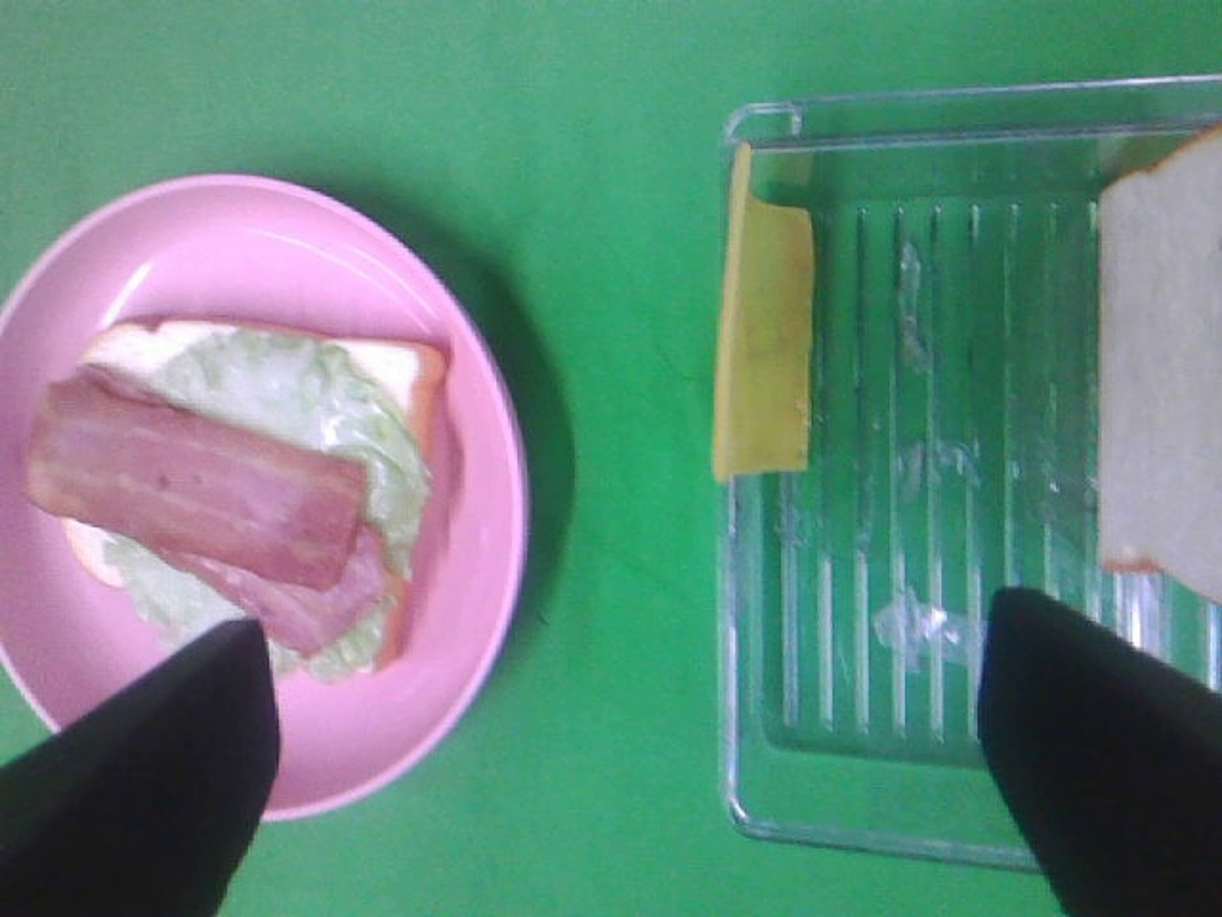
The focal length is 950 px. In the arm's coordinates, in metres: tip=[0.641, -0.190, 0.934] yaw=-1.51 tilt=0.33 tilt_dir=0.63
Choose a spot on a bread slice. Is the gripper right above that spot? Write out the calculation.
Bread slice: at (1159, 214)
Going straight down, the gripper lands at: (704, 467)
Offset right in the picture ≈ 0.114 m
Offset up in the picture ≈ 0.074 m
Picture right, in the arm's axes = (cos(yaw), sin(yaw)) = (cos(-1.51), sin(-1.51)) = (0.061, -0.998)
Picture up, in the arm's axes = (-sin(yaw), cos(yaw)) = (0.998, 0.061)
Move = offset right × picture right + offset up × picture up = 0.114 × (0.061, -0.998) + 0.074 × (0.998, 0.061) = (0.081, -0.109) m
Goal = tip + move = (0.641, -0.190) + (0.081, -0.109) = (0.722, -0.299) m
Distance to move = √(0.081² + (-0.109)²) = 0.136 m
Lined up (within 0.02 m)? 0.136 ≥ 0.02, so no
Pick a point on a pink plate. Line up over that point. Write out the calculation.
Pink plate: at (214, 247)
Going straight down, the gripper lands at: (704, 467)
Offset right in the picture ≈ -0.173 m
Offset up in the picture ≈ 0.072 m
Picture right, in the arm's axes = (cos(yaw), sin(yaw)) = (cos(-1.51), sin(-1.51)) = (0.061, -0.998)
Picture up, in the arm's axes = (-sin(yaw), cos(yaw)) = (0.998, 0.061)
Move = offset right × picture right + offset up × picture up = -0.173 × (0.061, -0.998) + 0.072 × (0.998, 0.061) = (0.061, 0.177) m
Goal = tip + move = (0.641, -0.190) + (0.061, 0.177) = (0.702, -0.013) m
Distance to move = √(0.061² + 0.177²) = 0.187 m
Already lined up (within 0.02 m)? 0.187 ≥ 0.02, so no
